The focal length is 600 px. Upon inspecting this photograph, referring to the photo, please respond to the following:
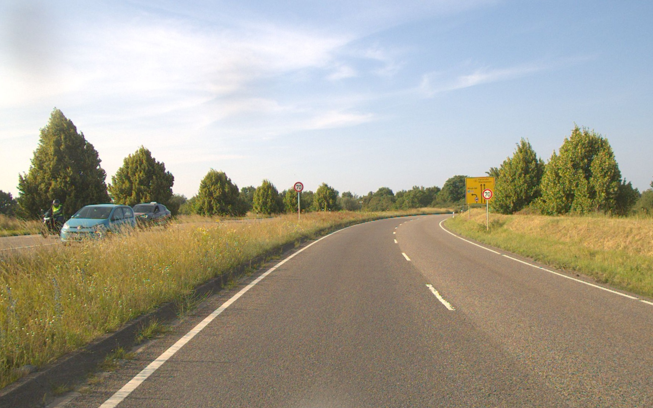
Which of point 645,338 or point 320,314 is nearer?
point 645,338

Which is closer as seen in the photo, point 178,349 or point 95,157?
point 178,349

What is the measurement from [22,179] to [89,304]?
4864 cm

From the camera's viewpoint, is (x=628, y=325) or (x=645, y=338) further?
(x=628, y=325)

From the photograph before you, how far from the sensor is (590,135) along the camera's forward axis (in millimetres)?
32239

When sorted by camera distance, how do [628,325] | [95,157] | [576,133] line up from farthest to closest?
[95,157] > [576,133] > [628,325]

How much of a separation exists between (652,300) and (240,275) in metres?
8.13

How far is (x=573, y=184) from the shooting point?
103ft

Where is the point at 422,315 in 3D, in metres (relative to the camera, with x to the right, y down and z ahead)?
(1.43, 1.58, 8.81)

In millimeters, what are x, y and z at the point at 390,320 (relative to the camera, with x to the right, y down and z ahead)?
(899, 1560, 8356)

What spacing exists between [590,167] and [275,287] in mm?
24811

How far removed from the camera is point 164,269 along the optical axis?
10469 millimetres

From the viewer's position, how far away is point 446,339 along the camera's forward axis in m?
7.17

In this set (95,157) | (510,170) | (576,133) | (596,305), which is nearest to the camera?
(596,305)

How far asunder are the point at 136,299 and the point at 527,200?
43.4 meters

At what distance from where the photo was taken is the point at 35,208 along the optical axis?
50050mm

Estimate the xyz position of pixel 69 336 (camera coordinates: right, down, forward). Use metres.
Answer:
(-2.54, 1.25, 5.97)

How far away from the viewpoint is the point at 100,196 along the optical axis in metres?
52.6

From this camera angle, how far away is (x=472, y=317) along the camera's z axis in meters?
8.58

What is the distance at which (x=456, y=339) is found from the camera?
23.5 ft

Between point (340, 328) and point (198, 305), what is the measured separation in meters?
2.18

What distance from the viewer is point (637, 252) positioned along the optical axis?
16.0m

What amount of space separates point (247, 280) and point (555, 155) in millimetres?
25196
